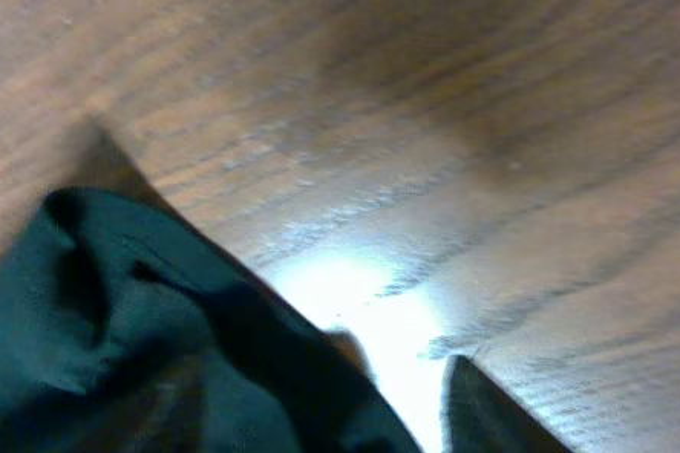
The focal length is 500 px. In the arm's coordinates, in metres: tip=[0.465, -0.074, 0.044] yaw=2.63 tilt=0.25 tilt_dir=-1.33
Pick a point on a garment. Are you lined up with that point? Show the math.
Garment: at (124, 372)
Going straight down, the gripper lands at: (357, 287)
Offset right in the picture ≈ -0.077 m
Offset up in the picture ≈ -0.035 m
Picture right, in the arm's axes = (cos(yaw), sin(yaw)) = (cos(2.63), sin(2.63)) = (-0.872, 0.490)
Picture up, in the arm's axes = (-sin(yaw), cos(yaw)) = (-0.490, -0.872)
Move = offset right × picture right + offset up × picture up = -0.077 × (-0.872, 0.490) + (-0.035) × (-0.490, -0.872) = (0.084, -0.007) m
Goal = tip + move = (0.465, -0.074) + (0.084, -0.007) = (0.549, -0.081) m
Length of the move = √(0.084² + (-0.007)²) = 0.084 m
Lined up (within 0.02 m)? 0.084 ≥ 0.02, so no
